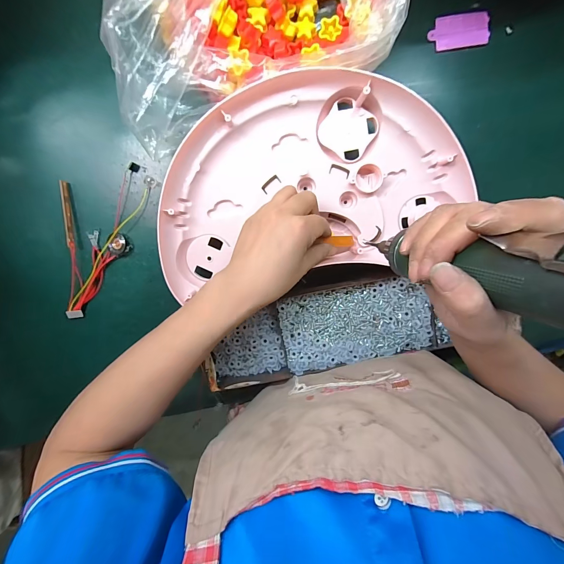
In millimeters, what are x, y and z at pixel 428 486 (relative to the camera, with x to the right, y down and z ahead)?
(85, 119, 172)

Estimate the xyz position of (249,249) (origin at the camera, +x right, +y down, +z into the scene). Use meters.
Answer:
(-0.030, -0.030, 0.275)

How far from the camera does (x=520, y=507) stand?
0.164m

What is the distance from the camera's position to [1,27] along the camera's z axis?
32.6 centimetres

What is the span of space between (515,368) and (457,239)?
0.164 m

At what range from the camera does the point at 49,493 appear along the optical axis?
22.6cm

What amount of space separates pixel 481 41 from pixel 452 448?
43.6 centimetres

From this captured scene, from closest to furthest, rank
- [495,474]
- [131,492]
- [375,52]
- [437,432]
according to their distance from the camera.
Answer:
[495,474]
[437,432]
[131,492]
[375,52]

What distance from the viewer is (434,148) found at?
1.058 feet

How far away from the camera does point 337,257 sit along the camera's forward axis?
1.171 feet

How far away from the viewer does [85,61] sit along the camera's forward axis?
35.6cm

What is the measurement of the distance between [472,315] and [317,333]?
213 mm

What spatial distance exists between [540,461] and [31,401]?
0.592 metres

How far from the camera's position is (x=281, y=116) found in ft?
1.051

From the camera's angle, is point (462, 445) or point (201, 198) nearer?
point (462, 445)

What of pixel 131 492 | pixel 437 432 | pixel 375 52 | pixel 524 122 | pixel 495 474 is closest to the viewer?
pixel 495 474

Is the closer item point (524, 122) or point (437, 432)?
point (437, 432)

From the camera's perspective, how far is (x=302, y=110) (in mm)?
320

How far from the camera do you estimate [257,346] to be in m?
0.366

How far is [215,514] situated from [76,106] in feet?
1.498

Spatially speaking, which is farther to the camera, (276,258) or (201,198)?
(201,198)

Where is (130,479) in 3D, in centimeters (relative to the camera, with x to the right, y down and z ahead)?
(-12.3, 16.1, 24.1)

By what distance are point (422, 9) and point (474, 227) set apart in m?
0.519
